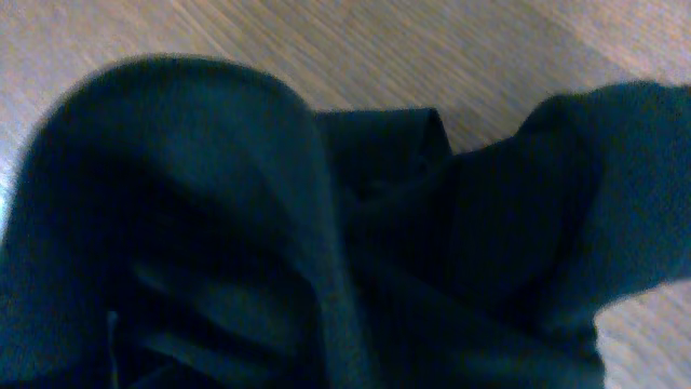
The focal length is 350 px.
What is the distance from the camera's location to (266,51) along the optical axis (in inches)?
7.31

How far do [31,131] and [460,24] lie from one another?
26.4cm

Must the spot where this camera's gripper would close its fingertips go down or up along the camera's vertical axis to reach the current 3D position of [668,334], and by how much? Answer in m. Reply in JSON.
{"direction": "down", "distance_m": 0.021}

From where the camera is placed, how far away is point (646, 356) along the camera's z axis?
14.0 centimetres

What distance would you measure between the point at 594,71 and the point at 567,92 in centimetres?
1.3

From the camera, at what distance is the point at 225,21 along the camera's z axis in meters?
0.193

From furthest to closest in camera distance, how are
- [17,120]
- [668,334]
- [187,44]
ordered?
[17,120]
[187,44]
[668,334]

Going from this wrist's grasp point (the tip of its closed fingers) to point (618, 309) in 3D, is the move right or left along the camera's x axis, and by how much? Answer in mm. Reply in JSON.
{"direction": "right", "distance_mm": 114}

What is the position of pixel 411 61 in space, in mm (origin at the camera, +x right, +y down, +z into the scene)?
(33, -63, 167)

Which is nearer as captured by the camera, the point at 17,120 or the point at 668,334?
the point at 668,334

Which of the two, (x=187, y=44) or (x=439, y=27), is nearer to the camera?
(x=439, y=27)

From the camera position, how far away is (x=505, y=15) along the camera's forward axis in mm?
158

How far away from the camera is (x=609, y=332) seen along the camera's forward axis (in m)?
0.143

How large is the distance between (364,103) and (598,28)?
0.346 feet

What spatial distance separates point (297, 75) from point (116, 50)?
119 mm

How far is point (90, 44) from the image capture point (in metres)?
0.214

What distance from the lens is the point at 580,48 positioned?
15.1 cm

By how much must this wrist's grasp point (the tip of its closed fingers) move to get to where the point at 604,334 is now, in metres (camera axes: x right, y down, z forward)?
(0.109, 0.024, 0.049)

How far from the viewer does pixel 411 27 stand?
0.168 metres

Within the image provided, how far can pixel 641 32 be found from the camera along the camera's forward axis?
0.478 ft

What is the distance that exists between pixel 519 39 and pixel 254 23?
13.3 cm

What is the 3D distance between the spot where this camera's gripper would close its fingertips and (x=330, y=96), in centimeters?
11.7

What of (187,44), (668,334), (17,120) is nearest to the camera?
(668,334)

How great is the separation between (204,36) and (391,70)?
0.354 feet

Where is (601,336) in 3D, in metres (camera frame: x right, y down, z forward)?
(0.108, 0.059, 0.144)

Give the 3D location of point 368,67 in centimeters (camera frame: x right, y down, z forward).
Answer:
(1.3, -6.2, 17.2)
